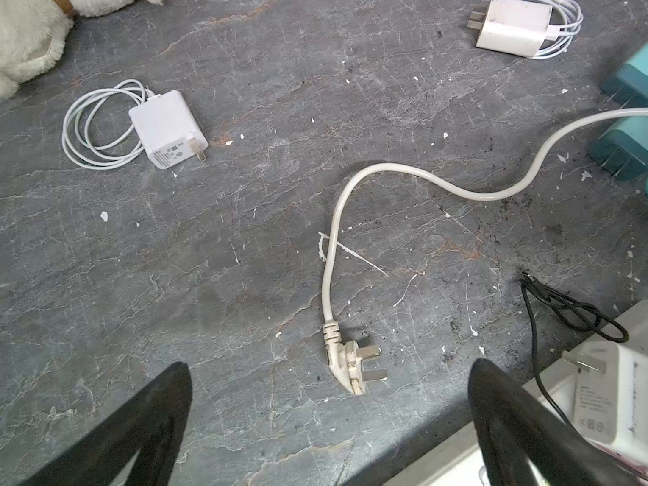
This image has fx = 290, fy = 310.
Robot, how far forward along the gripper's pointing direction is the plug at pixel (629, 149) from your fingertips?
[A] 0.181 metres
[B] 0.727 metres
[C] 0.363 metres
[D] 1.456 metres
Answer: A
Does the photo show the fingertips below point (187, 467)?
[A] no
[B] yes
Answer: A
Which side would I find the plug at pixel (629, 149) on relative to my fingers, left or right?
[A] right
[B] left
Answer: A
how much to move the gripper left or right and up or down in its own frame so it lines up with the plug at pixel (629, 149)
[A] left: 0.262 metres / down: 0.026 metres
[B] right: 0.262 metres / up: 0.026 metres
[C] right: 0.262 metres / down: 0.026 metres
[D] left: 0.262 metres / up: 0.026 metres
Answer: B
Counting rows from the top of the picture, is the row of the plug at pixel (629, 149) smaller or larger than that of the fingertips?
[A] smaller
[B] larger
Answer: A
